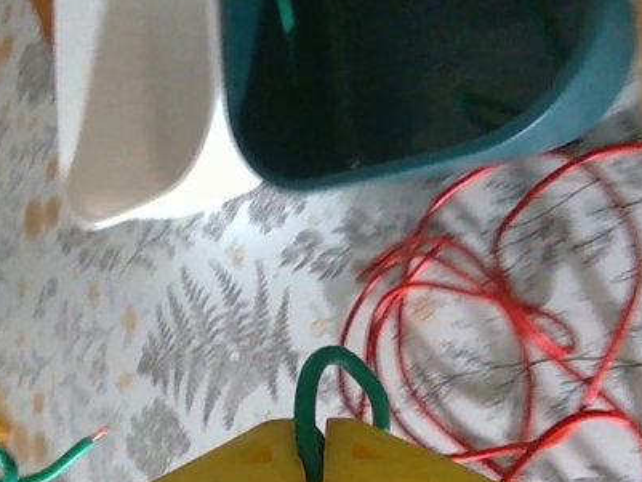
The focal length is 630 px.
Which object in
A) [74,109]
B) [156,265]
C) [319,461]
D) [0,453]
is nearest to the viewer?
[319,461]

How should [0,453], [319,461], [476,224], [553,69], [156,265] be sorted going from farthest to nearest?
[156,265]
[476,224]
[553,69]
[0,453]
[319,461]

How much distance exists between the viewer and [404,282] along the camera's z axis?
0.275 metres

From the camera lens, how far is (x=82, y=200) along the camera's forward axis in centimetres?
37.5

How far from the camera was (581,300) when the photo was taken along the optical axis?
0.232m

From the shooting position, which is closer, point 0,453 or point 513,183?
point 0,453

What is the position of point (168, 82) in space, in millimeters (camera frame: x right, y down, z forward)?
(-103, -108, 417)

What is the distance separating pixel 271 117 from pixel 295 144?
0.053 feet

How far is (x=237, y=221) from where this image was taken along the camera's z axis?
0.366 meters

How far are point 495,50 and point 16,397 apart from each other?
1.707ft

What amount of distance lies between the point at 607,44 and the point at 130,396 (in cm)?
37.7

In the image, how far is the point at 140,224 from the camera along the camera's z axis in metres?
0.438

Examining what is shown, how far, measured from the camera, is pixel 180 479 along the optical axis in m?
0.074

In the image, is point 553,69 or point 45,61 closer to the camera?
point 553,69

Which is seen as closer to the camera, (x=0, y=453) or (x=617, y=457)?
(x=0, y=453)

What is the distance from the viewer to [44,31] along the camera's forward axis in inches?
20.86

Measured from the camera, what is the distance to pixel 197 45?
15.64 inches

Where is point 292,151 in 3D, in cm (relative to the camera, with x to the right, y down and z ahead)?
(-1.3, -4.0, 27.8)

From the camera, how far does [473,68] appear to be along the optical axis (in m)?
0.262

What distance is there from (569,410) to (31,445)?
48.0 cm

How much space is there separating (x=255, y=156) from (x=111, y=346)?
10.25 inches

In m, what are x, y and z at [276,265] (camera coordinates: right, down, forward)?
(-0.025, 0.013, 0.342)

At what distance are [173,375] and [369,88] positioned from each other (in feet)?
0.732
